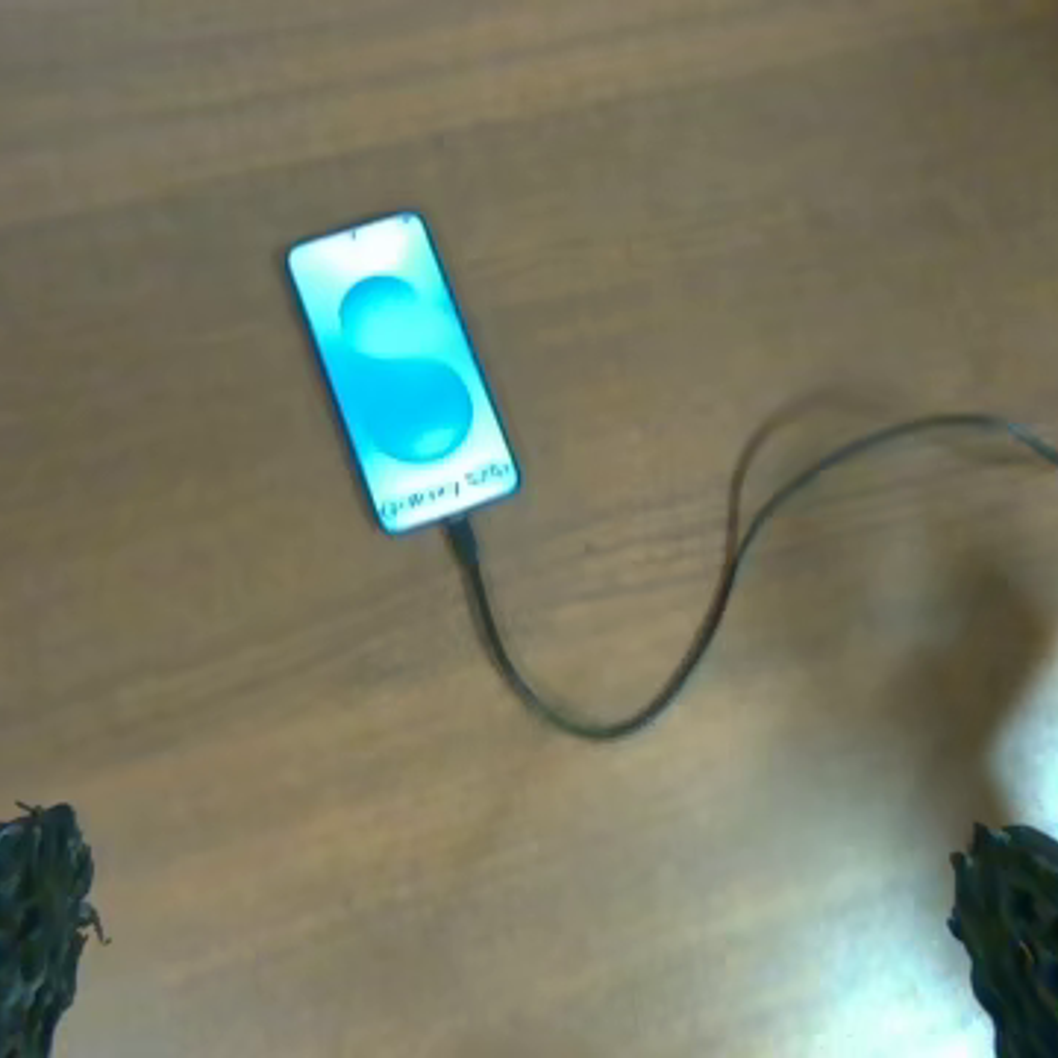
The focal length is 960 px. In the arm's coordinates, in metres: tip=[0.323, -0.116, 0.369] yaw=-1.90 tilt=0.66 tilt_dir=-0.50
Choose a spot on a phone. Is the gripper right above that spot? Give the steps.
Phone: pixel (415, 409)
Where the gripper would land: (433, 744)
Offset right in the image ≈ -0.014 m
Offset up in the image ≈ 0.165 m
Image right, in the arm's axes = (cos(yaw), sin(yaw)) = (cos(-1.90), sin(-1.90)) = (-0.323, -0.946)
Image up, in the arm's axes = (-sin(yaw), cos(yaw)) = (0.946, -0.323)
Move = offset right * image right + offset up * image up = -0.014 * (-0.323, -0.946) + 0.165 * (0.946, -0.323) = (0.161, -0.040) m
New position = tip + move = (0.323, -0.116) + (0.161, -0.040) = (0.484, -0.156) m
Distance to move = sqrt(0.161^2 + (-0.040)^2) = 0.166 m
Lined up (within 0.02 m)? 0.166 >= 0.02, so no
